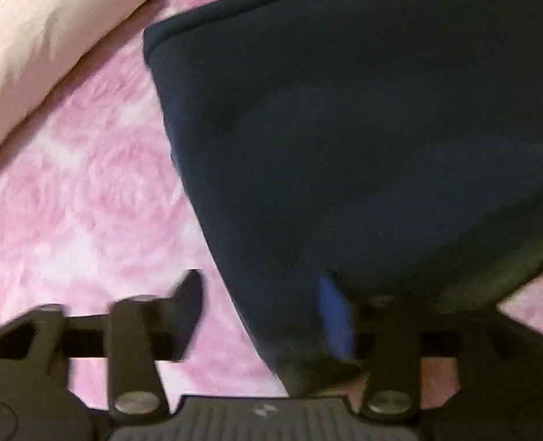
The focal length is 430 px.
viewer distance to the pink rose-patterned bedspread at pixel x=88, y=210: 392 millimeters
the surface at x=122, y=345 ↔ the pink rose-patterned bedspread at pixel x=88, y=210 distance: 345 millimeters
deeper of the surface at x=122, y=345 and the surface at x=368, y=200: the surface at x=368, y=200
